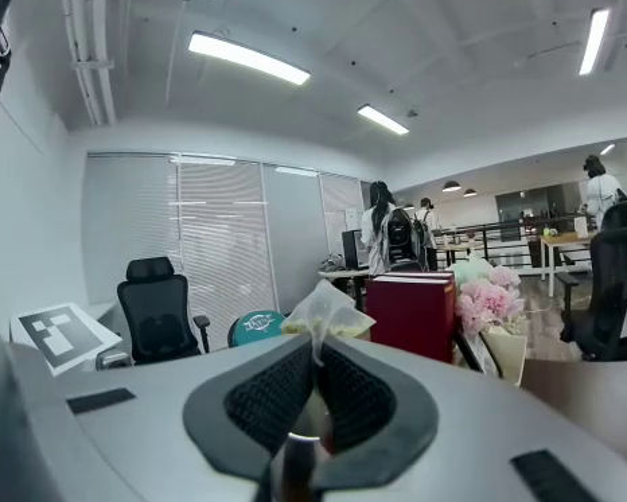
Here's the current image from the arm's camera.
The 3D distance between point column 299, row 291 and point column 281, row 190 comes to 154 cm.
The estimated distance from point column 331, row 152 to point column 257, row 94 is 167 cm.
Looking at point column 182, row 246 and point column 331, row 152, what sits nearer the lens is point column 182, row 246.
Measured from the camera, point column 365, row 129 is 369 cm away.
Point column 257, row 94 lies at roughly 264 cm from the camera.
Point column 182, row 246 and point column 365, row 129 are 388 cm apart.
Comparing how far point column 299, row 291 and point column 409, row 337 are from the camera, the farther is point column 299, row 291.
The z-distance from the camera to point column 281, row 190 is 296 cm.
